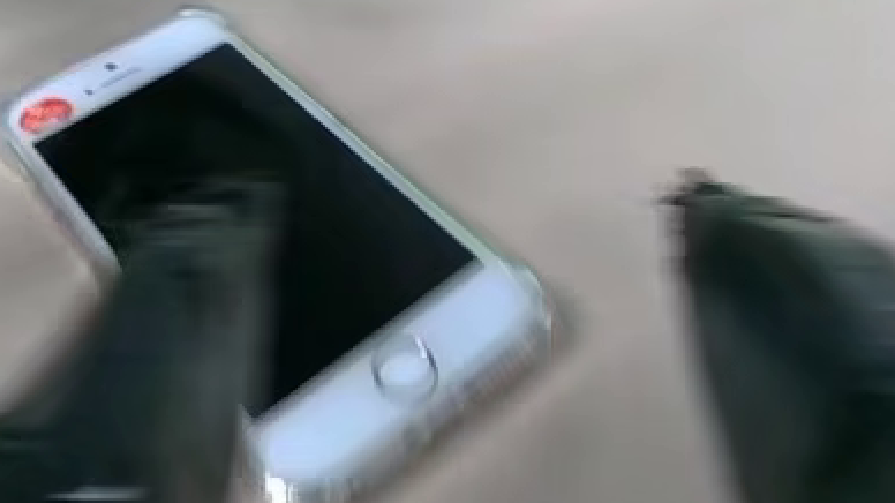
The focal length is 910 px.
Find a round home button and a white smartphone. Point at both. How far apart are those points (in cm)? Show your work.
Round home button: at (402, 365), depth ≈ 15.0 cm
White smartphone: at (407, 319), depth ≈ 15.6 cm
Offset across the image ≈ 0.7 cm
Depth offset = 15.6 - 15.0 = 0.6 cm
Distance = √(offset across the image² + depth offset²) = √(0.7² + 0.6²) = 0.9 cm
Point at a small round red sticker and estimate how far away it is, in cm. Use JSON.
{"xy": [44, 111], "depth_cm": 20.2}
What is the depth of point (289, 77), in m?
0.207
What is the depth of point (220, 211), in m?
0.095
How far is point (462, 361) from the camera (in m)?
0.150
